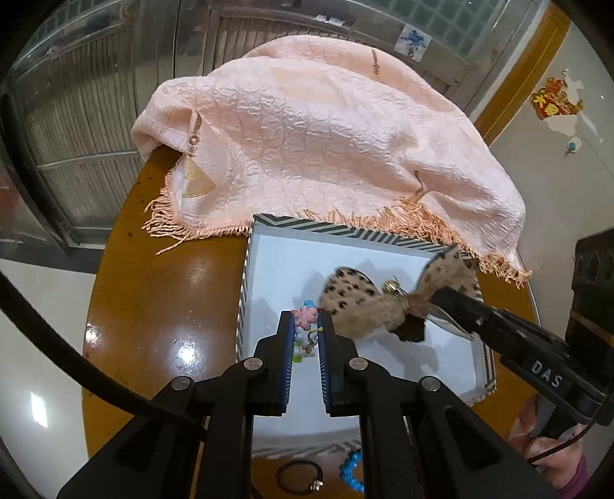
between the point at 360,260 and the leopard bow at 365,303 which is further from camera point at 360,260
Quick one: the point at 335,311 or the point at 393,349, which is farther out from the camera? point at 393,349
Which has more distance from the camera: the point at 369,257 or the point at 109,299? point at 369,257
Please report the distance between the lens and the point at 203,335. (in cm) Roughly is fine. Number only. 20
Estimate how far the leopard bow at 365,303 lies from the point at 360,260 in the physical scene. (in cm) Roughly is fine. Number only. 12
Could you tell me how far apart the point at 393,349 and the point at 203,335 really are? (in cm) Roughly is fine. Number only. 20
